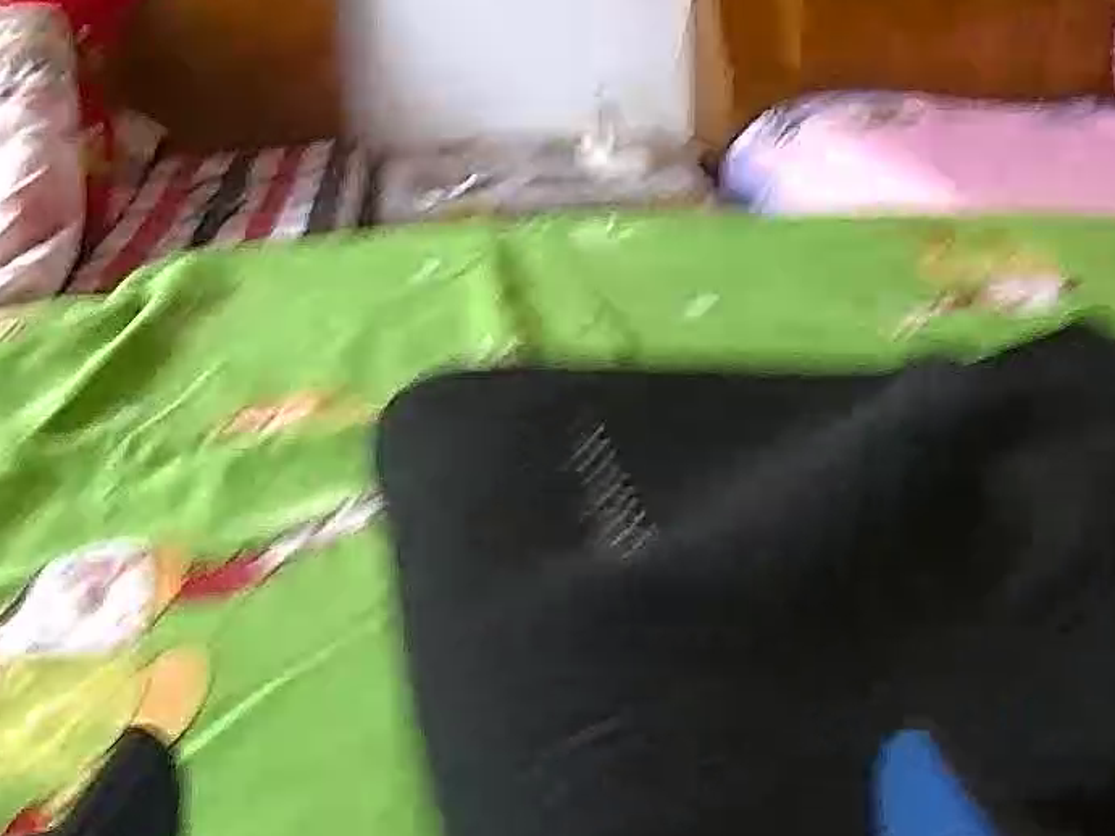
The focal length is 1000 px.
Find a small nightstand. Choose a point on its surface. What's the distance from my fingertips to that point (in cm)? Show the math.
Where the fingertips would meet: pixel (535, 742), depth ≈ 13.1 cm
Small nightstand: pixel (510, 173), depth ≈ 149.3 cm
Ahead = object depth - fingertip depth = 149.3 - 13.1 = 136.2 cm
Right of the fingertips ≈ -4.1 cm
Down from the fingertips ≈ -51.1 cm
Distance = √(ahead² + right² + down²) = √(136.2² + (-4.1)² + (-51.1)²) = 145.5 cm
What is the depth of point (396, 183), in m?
1.488
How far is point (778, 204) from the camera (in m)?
1.336
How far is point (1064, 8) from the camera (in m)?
1.483
